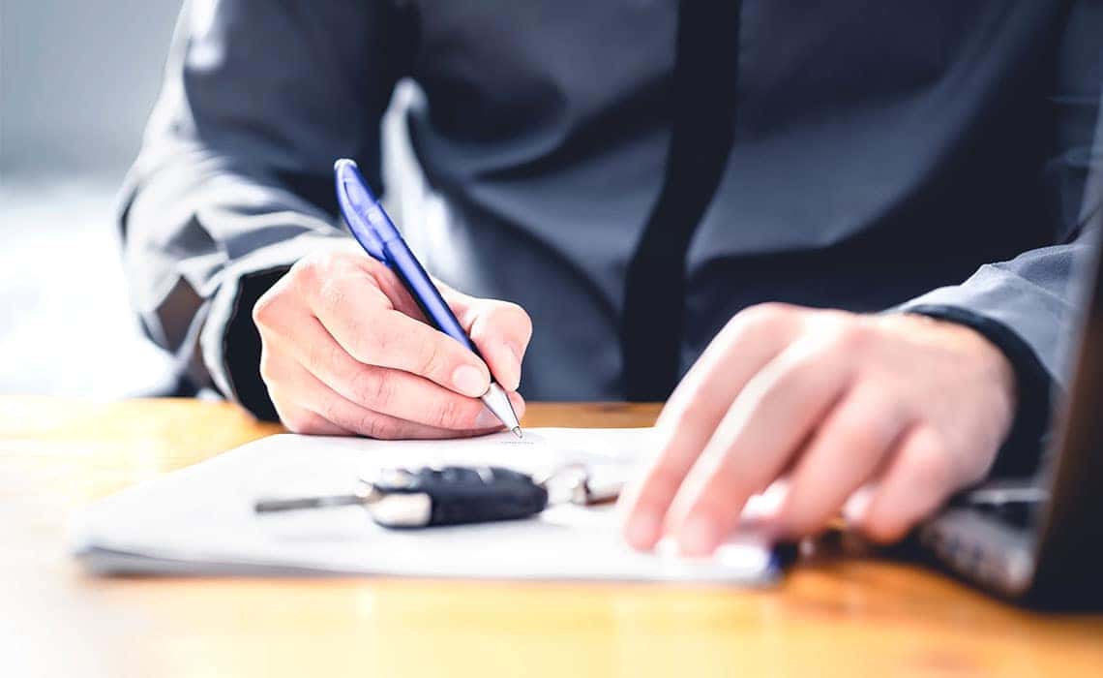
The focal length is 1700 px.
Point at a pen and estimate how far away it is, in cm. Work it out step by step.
Location: (408, 270)
Edges: (333, 165), (521, 436)
Apparent span = √((521 − 333)² + (436 − 165)²) = 330 px
Actual span ≈ 15.8 cm
Depth = focal length × actual span / apparent span = 1700 × 15.8 / 330 = 81.4 cm
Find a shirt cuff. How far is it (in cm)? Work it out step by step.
Location: (239, 325)
Edges: (223, 394), (279, 242)
Apparent span = √((279 − 223)² + (394 − 242)²) = 162 px
Actual span ≈ 8.5 cm
Depth = focal length × actual span / apparent span = 1700 × 8.5 / 162 = 89.2 cm
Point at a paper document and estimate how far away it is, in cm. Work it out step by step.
Location: (357, 544)
Edges: (81, 517), (771, 550)
Apparent span = √((771 − 81)² + (550 − 517)²) = 691 px
Actual span ≈ 24.3 cm
Depth = focal length × actual span / apparent span = 1700 × 24.3 / 691 = 59.8 cm
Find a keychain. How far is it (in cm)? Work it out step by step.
Location: (457, 494)
Edges: (254, 507), (619, 487)
Apparent span = √((619 − 254)² + (507 − 487)²) = 366 px
Actual span ≈ 13.0 cm
Depth = focal length × actual span / apparent span = 1700 × 13.0 / 366 = 60.4 cm
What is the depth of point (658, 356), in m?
1.046
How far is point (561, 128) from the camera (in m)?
1.074
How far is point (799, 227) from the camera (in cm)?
101.1
